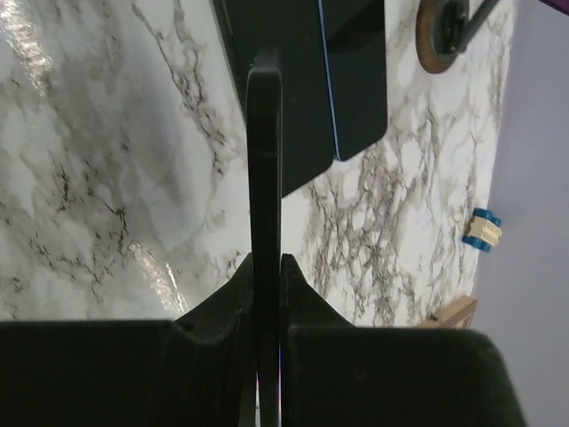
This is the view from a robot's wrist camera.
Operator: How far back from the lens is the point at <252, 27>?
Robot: 202 mm
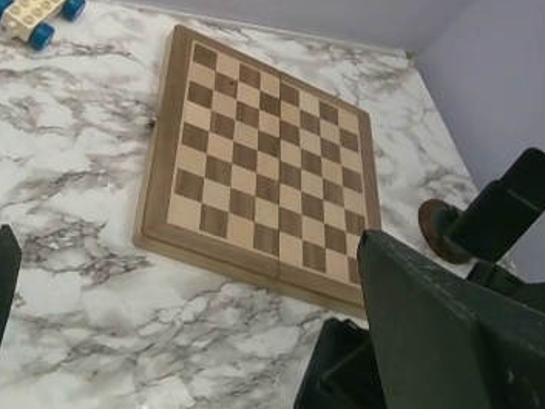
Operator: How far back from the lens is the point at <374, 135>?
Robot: 846 mm
